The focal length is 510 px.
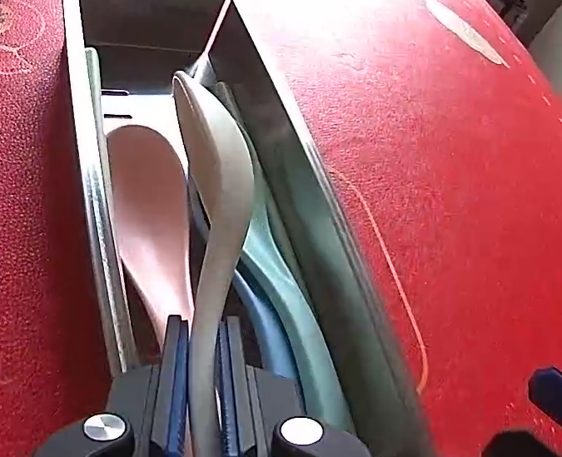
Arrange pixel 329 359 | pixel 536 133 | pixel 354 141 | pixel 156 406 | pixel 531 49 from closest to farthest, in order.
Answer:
pixel 156 406
pixel 329 359
pixel 354 141
pixel 536 133
pixel 531 49

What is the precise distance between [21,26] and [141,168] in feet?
0.42

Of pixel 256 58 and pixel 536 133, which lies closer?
pixel 256 58

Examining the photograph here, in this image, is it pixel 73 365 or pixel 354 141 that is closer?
pixel 73 365

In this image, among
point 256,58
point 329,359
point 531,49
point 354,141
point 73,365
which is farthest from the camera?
point 531,49

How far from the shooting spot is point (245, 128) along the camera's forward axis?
0.791ft

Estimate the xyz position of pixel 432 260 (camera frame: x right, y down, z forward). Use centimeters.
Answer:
(8.1, 1.8, 26.5)

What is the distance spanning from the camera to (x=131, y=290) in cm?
16.0

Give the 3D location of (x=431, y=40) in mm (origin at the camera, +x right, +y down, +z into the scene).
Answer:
(142, -167, 432)

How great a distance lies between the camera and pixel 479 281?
274 mm

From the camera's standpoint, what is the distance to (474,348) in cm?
24.4

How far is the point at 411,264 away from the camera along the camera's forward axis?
0.26 metres

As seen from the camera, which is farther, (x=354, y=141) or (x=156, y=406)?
(x=354, y=141)

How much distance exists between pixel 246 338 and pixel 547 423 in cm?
18.6

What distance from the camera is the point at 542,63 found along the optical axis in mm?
1660

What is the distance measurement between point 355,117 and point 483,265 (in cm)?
11.6

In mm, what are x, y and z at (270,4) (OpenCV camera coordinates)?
(-4, -159, 342)

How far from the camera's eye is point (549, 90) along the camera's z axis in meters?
0.52

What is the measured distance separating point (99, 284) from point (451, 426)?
0.549ft

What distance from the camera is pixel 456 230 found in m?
0.29

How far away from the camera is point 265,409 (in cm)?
9.1

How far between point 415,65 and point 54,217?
0.31 metres

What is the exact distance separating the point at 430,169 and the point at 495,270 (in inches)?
2.94
